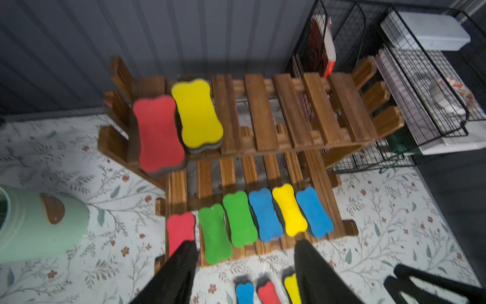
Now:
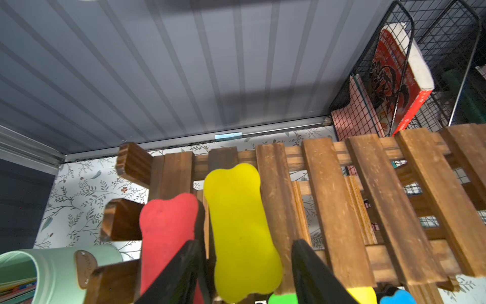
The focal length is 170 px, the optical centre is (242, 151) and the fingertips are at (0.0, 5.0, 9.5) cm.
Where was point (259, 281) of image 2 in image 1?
[209, 134]
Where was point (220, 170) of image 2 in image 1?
[183, 83]
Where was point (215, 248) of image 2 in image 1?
[182, 122]
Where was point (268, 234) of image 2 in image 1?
[215, 116]
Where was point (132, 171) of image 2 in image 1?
[121, 77]
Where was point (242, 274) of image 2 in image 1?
[199, 131]
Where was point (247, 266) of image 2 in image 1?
[203, 127]
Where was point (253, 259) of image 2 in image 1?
[205, 126]
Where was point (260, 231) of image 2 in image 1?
[210, 114]
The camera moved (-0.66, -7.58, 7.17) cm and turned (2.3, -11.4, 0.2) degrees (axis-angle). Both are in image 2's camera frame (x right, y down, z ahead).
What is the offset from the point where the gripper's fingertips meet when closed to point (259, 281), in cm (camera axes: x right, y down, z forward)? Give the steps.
In image 1: (209, 134)
Lens distortion: small
Without the rotation = (209, 134) rotated by (-2.3, 11.4, -0.2) degrees = (243, 141)
Shift in y = 141 - 281 = -140 px
Pixels from centre = 141 - 151 = -10 px
Depth = (focal length * move down - pixels from centre * move ahead) / shift = (170 * (-7.58) - (-10) * 7.17) / (-140) = (-1288.6 - (-71.7)) / (-140) = -1216.9 / (-140) = 8.7 cm
Right of the camera: about 0.8 cm
Down from the camera: about 6.2 cm
From the fingertips = (right, down, depth) - fingertips = (0.8, 6.2, 8.7) - (0.0, 5.0, 9.5) = (0.8, 1.2, -0.8) cm
Would closing now pinch that exact spot? yes
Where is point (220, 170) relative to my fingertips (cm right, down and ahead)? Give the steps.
In image 1: (183, 83)
Lens distortion: small, but non-square pixels can throw off triangulation
Depth: about 12.3 cm
Right of the camera = (x - centre x) * depth / focal length = (220 - 242) * 12.3 / 170 = -1.6 cm
Down from the camera = (y - centre y) * depth / focal length = (170 - 151) * 12.3 / 170 = 1.4 cm
From the fingertips = (right, down, depth) - fingertips = (-1.6, 1.4, 12.3) - (0.0, 5.0, 9.5) = (-1.6, -3.6, 2.8) cm
Would closing now pinch that exact spot? no
